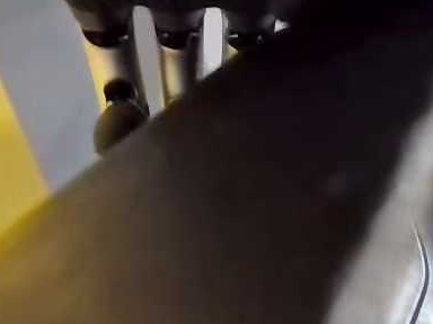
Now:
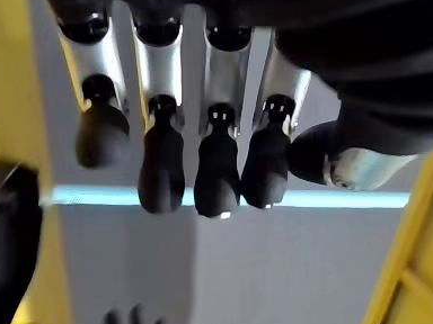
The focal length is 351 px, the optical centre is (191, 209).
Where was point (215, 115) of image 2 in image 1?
moved
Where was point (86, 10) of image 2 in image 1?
on the gripper
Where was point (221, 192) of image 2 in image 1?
moved
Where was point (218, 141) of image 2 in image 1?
moved
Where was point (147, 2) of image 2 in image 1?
on the gripper
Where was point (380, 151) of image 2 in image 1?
on the gripper
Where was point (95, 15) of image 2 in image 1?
on the gripper
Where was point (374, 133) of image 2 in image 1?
on the gripper
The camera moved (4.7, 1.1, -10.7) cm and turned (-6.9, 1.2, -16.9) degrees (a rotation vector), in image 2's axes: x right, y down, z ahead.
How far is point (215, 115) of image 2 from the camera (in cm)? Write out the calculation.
Same point in image 1: it moved, so can't triangulate
Estimated depth ~ 14.6 cm
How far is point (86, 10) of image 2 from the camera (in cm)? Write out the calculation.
Same point in image 1: it moves with the camera, so can't triangulate
Estimated depth ~ 9.9 cm
